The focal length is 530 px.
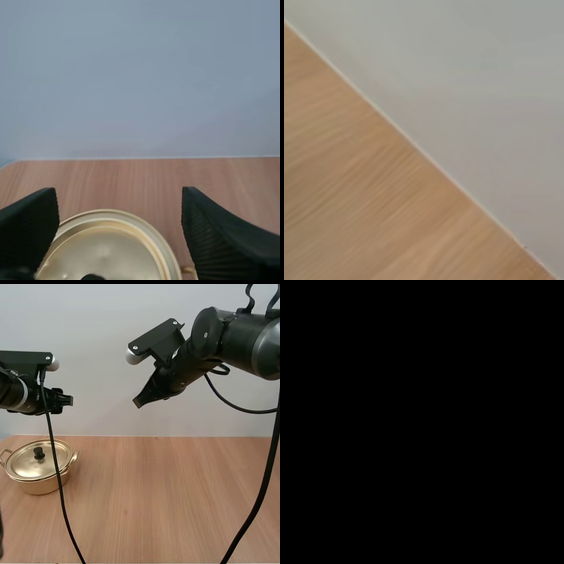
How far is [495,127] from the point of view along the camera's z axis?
40.1 cm

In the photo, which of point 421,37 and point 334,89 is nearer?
point 421,37

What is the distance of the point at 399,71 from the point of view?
459 mm

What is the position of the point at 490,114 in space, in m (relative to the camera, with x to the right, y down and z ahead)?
(0.050, -0.019, 0.398)

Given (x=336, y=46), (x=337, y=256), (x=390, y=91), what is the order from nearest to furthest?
(x=337, y=256) → (x=390, y=91) → (x=336, y=46)

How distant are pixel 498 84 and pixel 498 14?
0.052 meters

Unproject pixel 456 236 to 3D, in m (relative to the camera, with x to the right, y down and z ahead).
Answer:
(0.028, 0.082, 0.444)

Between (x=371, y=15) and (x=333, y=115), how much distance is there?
0.101 metres

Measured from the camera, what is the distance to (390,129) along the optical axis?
1.655 ft

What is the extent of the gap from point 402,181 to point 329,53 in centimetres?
14.9

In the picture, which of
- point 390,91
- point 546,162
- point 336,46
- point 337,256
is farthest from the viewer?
point 336,46

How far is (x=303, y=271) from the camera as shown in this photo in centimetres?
40.4

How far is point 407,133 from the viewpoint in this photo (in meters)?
0.497

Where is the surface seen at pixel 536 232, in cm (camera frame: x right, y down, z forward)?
(9.3, 7.6, 42.6)

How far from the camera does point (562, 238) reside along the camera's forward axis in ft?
1.326

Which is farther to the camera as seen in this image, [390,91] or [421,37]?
[390,91]

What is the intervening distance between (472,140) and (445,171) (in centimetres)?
6.2

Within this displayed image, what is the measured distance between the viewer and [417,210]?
1.492 ft

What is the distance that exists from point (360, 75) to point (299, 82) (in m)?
0.057

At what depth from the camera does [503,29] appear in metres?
0.347

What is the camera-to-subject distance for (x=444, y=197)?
467 millimetres

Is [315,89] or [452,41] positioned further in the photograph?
[315,89]

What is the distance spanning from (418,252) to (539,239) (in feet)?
0.331
